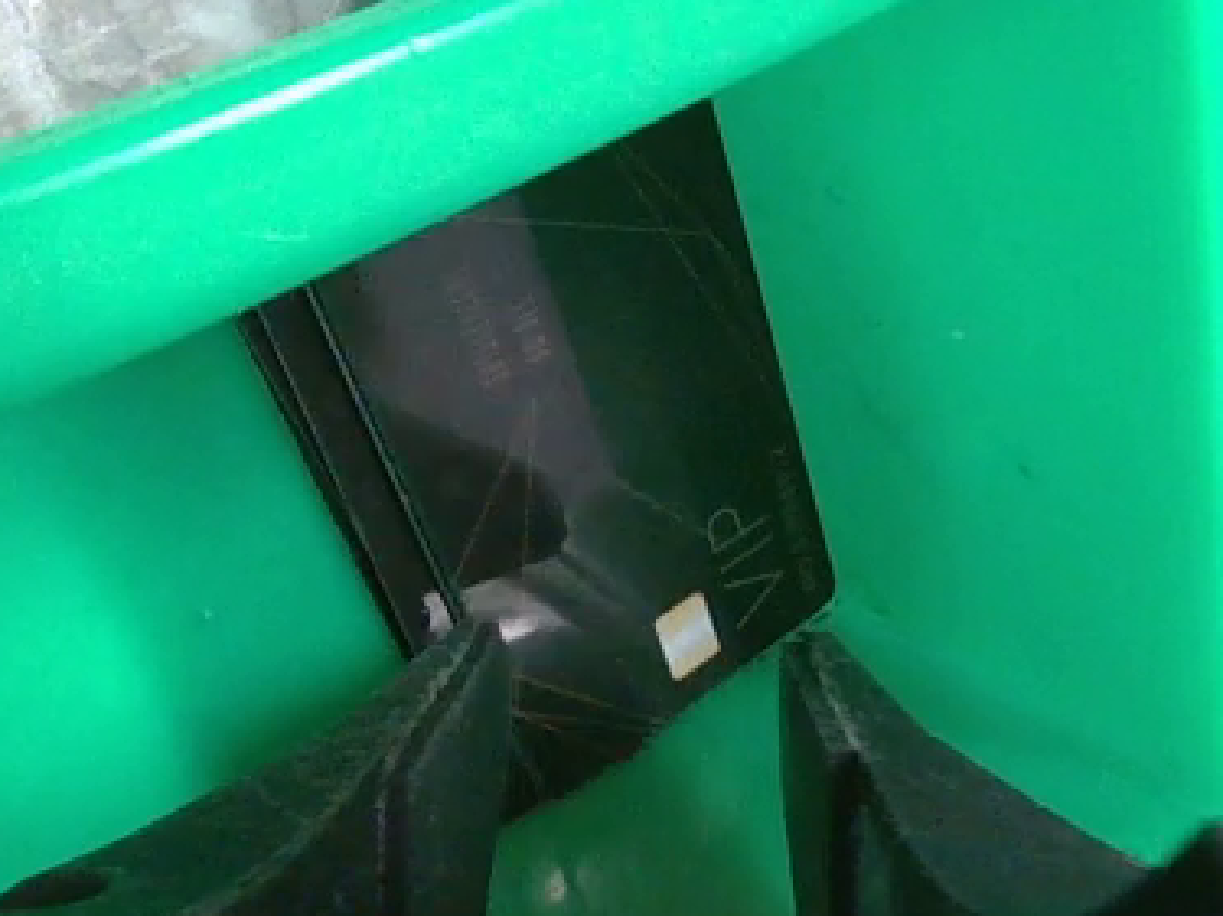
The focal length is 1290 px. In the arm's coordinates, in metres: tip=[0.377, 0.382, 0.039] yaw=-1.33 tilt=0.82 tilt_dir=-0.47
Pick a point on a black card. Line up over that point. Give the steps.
Black card: pixel (533, 402)
Going straight down, the gripper lands at: (570, 580)
Error right in the picture ≈ -0.004 m
Error up in the picture ≈ 0.025 m
Picture right, in the arm's axes = (cos(yaw), sin(yaw)) = (cos(-1.33), sin(-1.33)) = (0.238, -0.971)
Picture up, in the arm's axes = (-sin(yaw), cos(yaw)) = (0.971, 0.238)
Move = error right · picture right + error up · picture up = -0.004 · (0.238, -0.971) + 0.025 · (0.971, 0.238) = (0.023, 0.010) m
New position = tip + move = (0.377, 0.382) + (0.023, 0.010) = (0.400, 0.392) m
Distance to move = √(0.023² + 0.010²) = 0.025 m
Lined up to begin with (within 0.02 m)? 0.025 ≥ 0.02, so no
